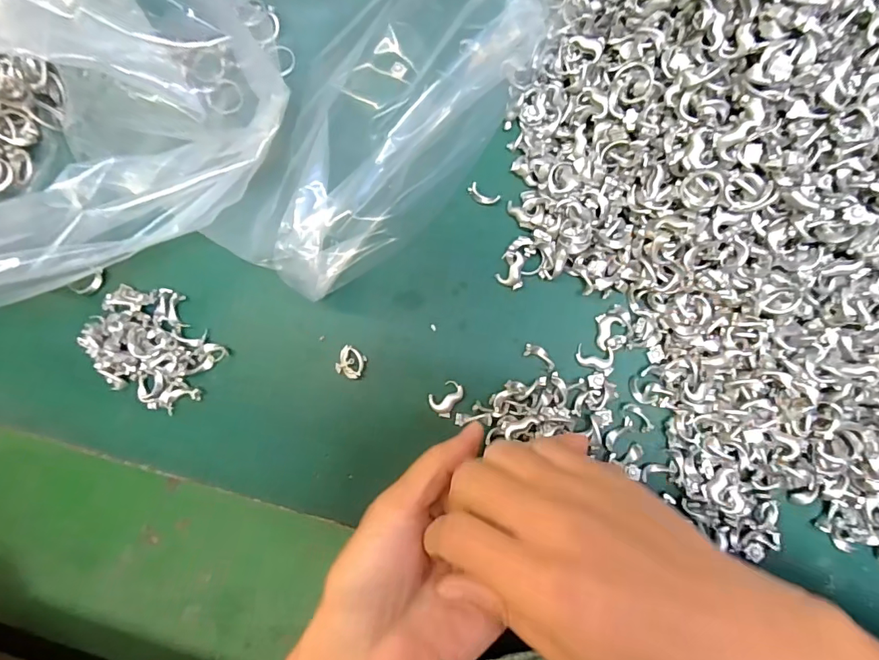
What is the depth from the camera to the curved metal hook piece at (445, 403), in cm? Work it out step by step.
Edges: (456, 382), (434, 412)
Physical span across the view ≈ 2.1 cm
Apparent span = √((456 - 434)² + (412 - 382)²) = 37 px
Focal length ≈ 480 px
Depth = focal length × physical span / apparent span = 480 × 2.1 / 37 = 27.2 cm
